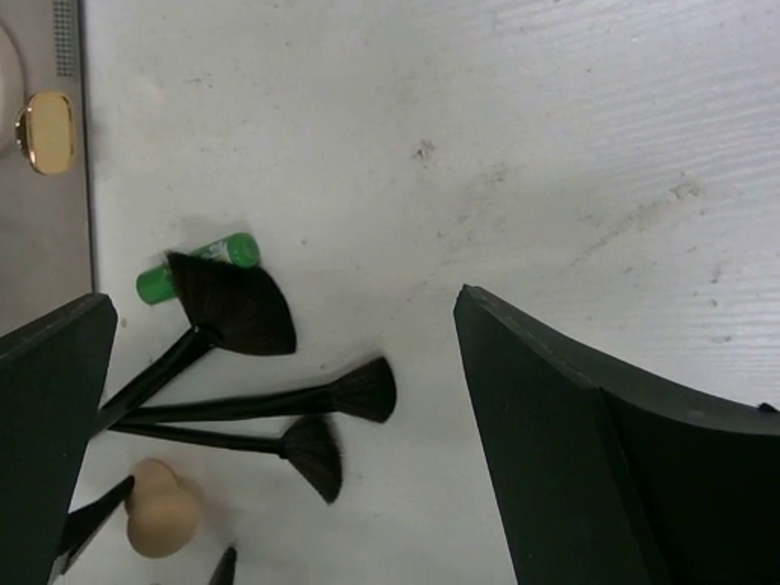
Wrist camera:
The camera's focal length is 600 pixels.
<question>Which side edge of the frame is the brushes farthest from: right or left?</question>
<answer>right</answer>
<question>Looking through the camera, which side of the green tube does the gold knob not sit on, right or left?</question>
<answer>right</answer>
<question>Which word wrongly describes where the gold knob is relative to the green tube, left or right?</question>
<answer>right</answer>
<question>Which side edge of the frame is the brushes closest to: right or left?</question>
<answer>left</answer>
<question>Using the usual image convention with the origin at the top-left corner, which has a smaller row index: the sponge or the brushes?</question>
<answer>the brushes</answer>
